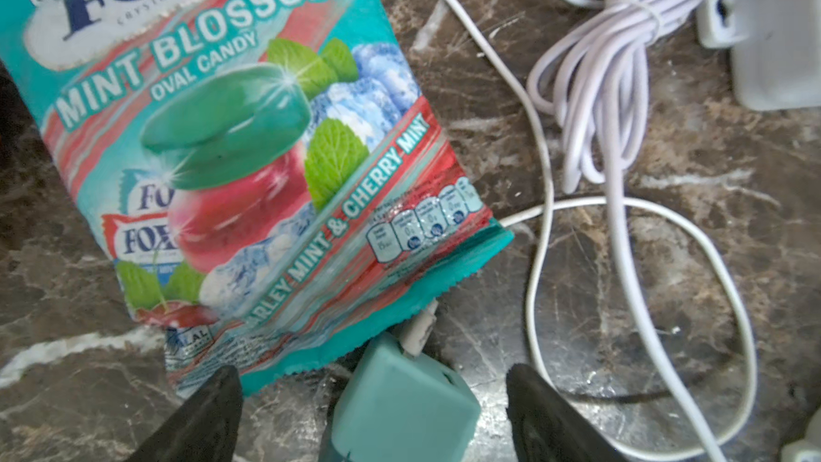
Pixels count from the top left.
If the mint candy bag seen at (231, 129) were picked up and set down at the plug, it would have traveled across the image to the right.
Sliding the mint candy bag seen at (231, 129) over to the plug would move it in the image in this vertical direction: down.
